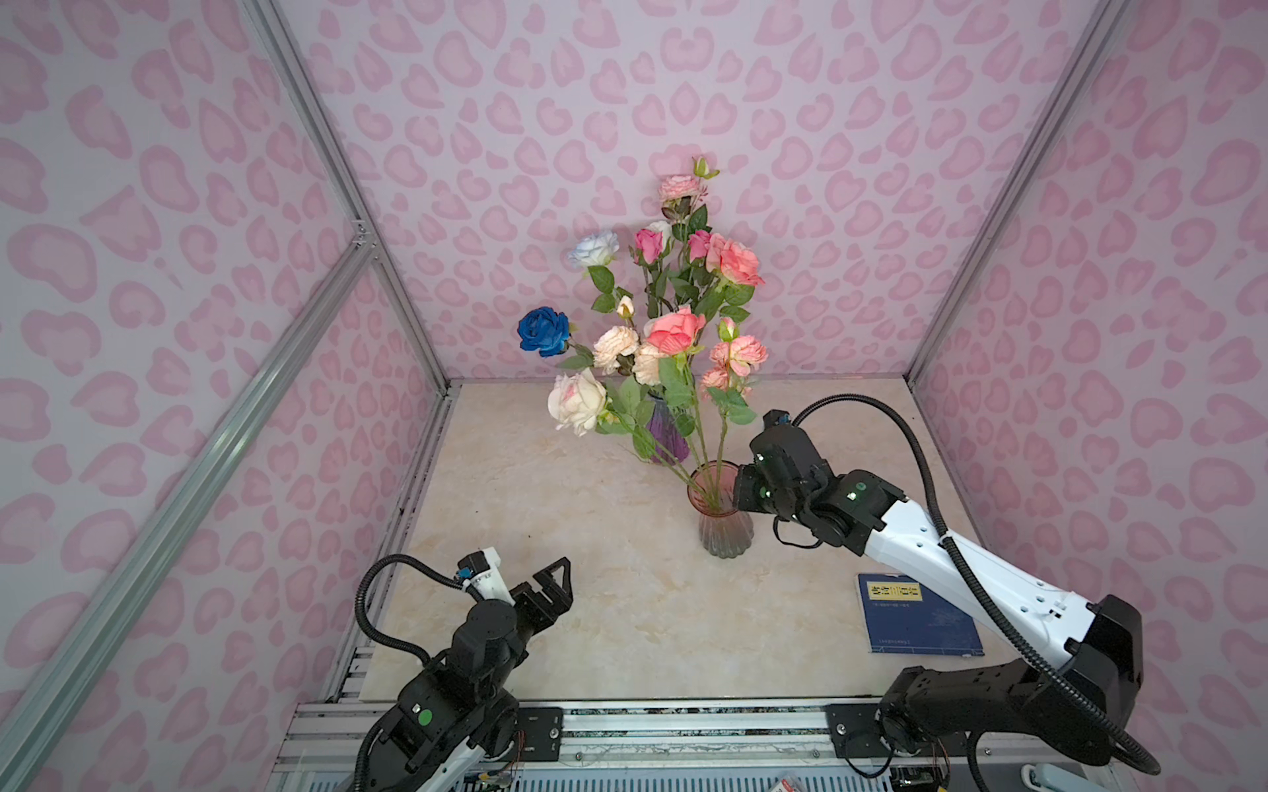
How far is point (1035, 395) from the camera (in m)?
0.89
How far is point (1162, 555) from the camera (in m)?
0.68
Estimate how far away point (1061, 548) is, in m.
0.84
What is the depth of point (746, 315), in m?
0.83
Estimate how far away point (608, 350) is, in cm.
68.7
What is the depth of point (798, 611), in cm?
86.9
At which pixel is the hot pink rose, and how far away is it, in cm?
(697, 243), 82.8 cm
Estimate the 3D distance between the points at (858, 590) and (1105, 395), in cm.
48.7
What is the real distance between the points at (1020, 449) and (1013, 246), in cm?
38.1
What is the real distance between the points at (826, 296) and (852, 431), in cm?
31.1
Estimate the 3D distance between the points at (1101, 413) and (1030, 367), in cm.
16.6
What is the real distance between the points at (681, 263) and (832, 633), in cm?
69.6
